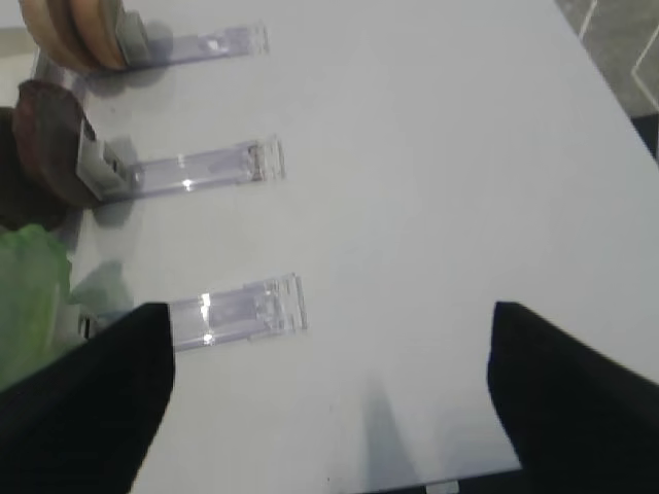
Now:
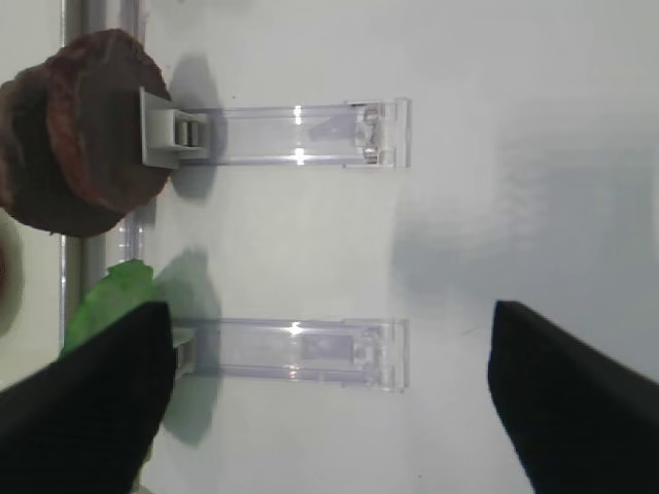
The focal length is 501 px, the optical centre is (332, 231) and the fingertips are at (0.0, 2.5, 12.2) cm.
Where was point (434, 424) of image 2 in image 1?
[334, 354]
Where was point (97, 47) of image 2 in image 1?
[55, 88]
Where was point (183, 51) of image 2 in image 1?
[115, 135]
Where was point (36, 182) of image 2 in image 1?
out of view
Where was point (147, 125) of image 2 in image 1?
[83, 150]
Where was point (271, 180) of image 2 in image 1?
[179, 201]
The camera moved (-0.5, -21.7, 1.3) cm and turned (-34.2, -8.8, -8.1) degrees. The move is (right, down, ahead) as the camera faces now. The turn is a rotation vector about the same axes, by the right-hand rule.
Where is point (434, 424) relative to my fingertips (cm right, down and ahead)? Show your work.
Match in image 1: (334, 354)
Lens distortion: small
Without the rotation = (334, 354) rotated by (34.2, 8.8, 8.1) degrees = (419, 50)
Shift in y = 50 − 424 = -374 px
Pixels from centre = 50 − 231 = -181 px
Depth = (focal length × move down − pixels from centre × move ahead) / shift = (501 × (-21.7) − (-181) × 1.3) / (-374) = (-10871.7 − (-235.3)) / (-374) = -10636.4 / (-374) = 28.4 cm
Right of the camera ≈ 5.7 cm
Down from the camera ≈ 10.8 cm
From the fingertips = (right, down, depth) − fingertips = (5.7, 10.8, 28.4) − (0.0, 2.5, 12.2) = (5.7, 8.3, 16.2) cm
Would closing now pinch that exact spot? no
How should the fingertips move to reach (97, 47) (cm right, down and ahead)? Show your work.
Match in image 1: (55, 88)
Lens distortion: small
Without the rotation = (55, 88) rotated by (34.2, 8.8, 8.1) degrees = (98, -388)
Shift in y = -388 − 47 = -435 px
Pixels from centre = -388 − 231 = -619 px
Depth = (focal length × move down − pixels from centre × move ahead) / shift = (501 × (-21.7) − (-619) × 1.3) / (-435) = (-10871.7 − (-804.7)) / (-435) = -10067 / (-435) = 23.1 cm
Right of the camera = (x − centre x) × depth / focal length = (97 − 332) × 23.1 / 501 = -10.8 cm
Down from the camera = (y − centre y) × depth / focal length = (47 − 231) × 23.1 / 501 = -8.5 cm
From the fingertips = (right, down, depth) − fingertips = (-10.8, -8.5, 23.1) − (0.0, 2.5, 12.2) = (-10.8, -11.0, 10.9) cm
Would closing now pinch that exact spot? no
